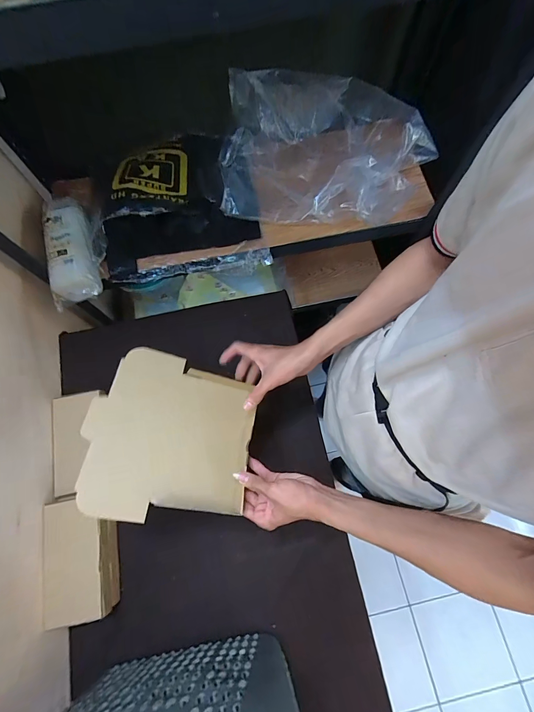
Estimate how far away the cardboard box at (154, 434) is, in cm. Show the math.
Edges: (80, 432), (252, 432)
Actual size: about 26.6 cm
Size in the image = 252 - 80 = 172 px
Focal length: about 320 px
Depth = focal length * actual size / size in the image = 320 * 26.6 / 172 = 49.5 cm
